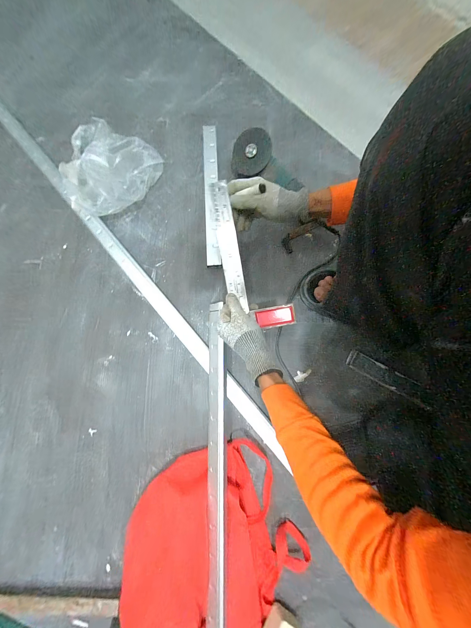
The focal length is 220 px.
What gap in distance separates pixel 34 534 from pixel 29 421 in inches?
9.24

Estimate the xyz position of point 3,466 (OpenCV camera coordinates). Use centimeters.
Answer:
(-53.6, 35.2, 50.3)

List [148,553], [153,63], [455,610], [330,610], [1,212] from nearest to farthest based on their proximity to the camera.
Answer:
[455,610] → [148,553] → [330,610] → [1,212] → [153,63]

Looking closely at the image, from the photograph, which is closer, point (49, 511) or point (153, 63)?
point (49, 511)

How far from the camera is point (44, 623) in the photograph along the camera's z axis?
17.23 inches

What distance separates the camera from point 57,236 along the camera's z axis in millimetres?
593

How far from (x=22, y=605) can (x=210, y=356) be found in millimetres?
611

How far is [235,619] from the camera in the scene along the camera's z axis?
43.2 centimetres

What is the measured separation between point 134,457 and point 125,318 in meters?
0.329

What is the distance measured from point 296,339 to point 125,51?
103.8cm

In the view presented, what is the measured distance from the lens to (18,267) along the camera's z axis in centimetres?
58.1

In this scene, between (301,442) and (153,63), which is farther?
(153,63)

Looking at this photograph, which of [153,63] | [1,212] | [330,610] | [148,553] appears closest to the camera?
[148,553]

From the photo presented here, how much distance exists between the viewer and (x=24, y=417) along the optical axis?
0.519 meters

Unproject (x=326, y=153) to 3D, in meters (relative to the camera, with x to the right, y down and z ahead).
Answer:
(0.263, -0.465, 0.630)

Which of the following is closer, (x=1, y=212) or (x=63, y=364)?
(x=63, y=364)

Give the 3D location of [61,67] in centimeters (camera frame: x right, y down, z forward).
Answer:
(-56.9, -80.4, 71.3)

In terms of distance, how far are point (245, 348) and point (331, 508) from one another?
0.736ft

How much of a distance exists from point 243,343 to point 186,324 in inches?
8.65

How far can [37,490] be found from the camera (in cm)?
48.8

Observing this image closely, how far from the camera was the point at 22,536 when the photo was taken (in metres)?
0.470

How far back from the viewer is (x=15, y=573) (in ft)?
1.481

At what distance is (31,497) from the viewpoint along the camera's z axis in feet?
1.592
